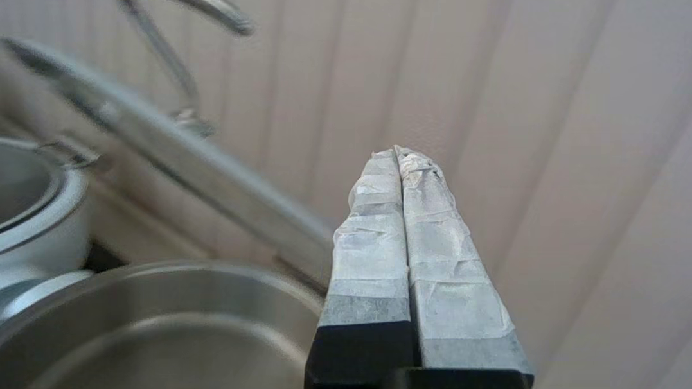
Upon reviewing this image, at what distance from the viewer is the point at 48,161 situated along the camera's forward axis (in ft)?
1.944

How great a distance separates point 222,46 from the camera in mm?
486

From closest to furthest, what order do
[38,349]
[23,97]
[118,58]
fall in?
[38,349]
[118,58]
[23,97]

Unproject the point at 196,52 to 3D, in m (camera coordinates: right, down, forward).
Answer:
(-0.186, -0.177, 0.513)

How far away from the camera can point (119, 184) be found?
0.725 metres

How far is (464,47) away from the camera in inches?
13.03

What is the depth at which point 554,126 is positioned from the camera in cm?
31.2

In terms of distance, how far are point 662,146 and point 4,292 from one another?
0.600 m

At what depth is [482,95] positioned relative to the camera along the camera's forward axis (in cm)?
33.5

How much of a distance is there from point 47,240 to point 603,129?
0.588 meters

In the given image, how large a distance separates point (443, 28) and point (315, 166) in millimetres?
208

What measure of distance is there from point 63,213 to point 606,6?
60.5cm

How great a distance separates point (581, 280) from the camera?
0.337 metres

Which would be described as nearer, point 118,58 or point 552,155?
point 552,155

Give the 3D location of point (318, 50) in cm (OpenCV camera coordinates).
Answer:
(-2.8, -14.6, 41.3)

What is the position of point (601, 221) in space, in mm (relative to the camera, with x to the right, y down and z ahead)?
(203, 21, 314)

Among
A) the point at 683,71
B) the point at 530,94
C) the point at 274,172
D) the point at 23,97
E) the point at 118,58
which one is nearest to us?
the point at 683,71

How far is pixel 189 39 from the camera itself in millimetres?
511

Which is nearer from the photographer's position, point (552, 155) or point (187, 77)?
point (552, 155)

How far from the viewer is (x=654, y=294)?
1.015ft

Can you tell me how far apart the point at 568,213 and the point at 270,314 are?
0.336m

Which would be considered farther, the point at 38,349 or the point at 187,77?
the point at 187,77

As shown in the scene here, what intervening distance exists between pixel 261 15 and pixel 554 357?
0.450 m
